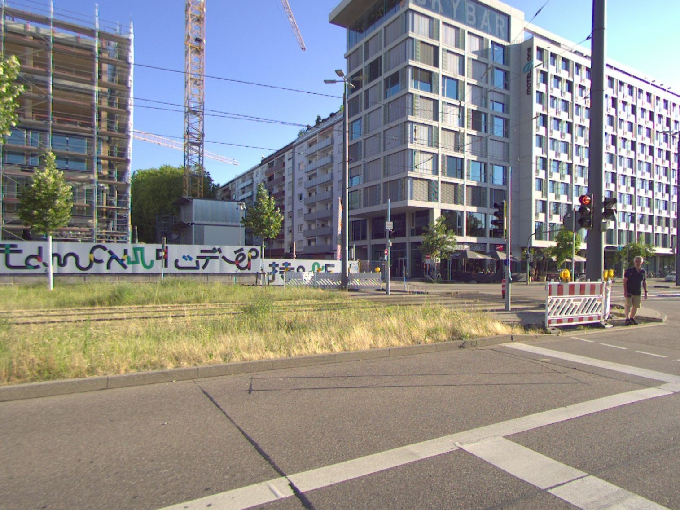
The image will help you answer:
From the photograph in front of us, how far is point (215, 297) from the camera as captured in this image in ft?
55.8

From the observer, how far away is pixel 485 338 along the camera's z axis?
823 cm

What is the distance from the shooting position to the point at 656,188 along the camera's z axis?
76066 mm

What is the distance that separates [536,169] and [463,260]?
18.7m

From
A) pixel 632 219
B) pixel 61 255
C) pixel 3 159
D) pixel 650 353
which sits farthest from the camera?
pixel 632 219

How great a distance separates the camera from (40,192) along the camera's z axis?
764 inches

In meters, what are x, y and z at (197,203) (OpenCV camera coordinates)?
(-16.28, -5.64, 50.99)

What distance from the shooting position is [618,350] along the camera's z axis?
7.61 m

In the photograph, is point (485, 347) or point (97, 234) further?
point (97, 234)

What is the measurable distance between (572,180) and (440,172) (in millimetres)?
23862

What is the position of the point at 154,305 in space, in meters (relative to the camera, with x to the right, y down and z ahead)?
(-6.17, 1.60, 14.83)

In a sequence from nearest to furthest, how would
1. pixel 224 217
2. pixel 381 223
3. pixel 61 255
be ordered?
pixel 381 223, pixel 61 255, pixel 224 217

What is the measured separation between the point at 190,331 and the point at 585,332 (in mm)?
8192

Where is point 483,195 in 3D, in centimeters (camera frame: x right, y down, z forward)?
(1851, -744, 5682)

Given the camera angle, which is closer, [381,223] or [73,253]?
[381,223]

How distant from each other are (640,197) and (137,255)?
7700 cm

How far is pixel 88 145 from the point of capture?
38.6 meters

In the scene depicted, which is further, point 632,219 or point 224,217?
point 632,219

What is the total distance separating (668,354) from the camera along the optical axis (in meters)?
7.29

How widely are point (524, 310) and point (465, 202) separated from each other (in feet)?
145

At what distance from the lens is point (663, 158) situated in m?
77.1

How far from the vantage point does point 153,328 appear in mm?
7985

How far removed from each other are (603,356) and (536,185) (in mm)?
58304
